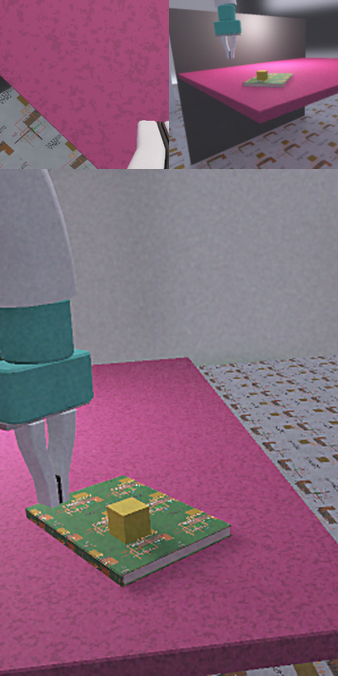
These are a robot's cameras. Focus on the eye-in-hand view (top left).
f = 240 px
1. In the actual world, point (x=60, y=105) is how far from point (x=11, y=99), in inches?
33.1 in.
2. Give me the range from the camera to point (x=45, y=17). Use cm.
20.8 cm.
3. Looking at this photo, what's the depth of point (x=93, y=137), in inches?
9.1 in.
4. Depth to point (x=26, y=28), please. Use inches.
8.4 in.
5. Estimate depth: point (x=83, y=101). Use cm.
22.3 cm.
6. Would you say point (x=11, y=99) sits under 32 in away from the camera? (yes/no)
No.
